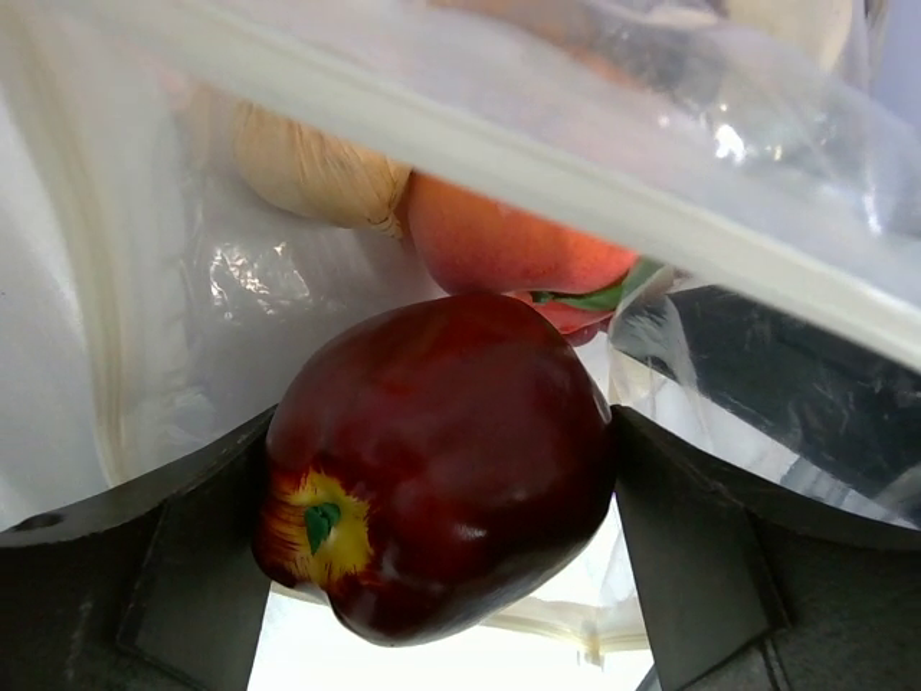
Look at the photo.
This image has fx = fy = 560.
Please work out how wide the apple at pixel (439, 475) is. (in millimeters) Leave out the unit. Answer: 76
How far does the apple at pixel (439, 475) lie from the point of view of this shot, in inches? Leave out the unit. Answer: 3.7
